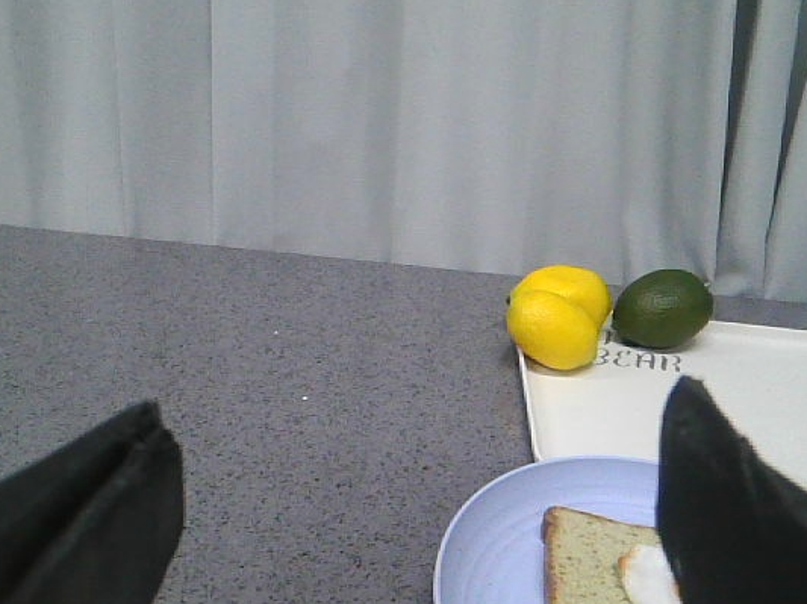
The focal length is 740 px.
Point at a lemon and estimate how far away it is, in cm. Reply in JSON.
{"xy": [556, 333], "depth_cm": 57.2}
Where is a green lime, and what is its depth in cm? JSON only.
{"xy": [665, 306], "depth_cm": 62.2}
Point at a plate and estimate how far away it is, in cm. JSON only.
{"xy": [489, 568], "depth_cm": 38.6}
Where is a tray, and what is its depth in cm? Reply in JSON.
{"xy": [795, 392], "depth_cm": 61.5}
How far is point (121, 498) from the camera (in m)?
0.082
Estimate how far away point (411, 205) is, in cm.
76.2
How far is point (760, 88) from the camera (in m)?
0.688
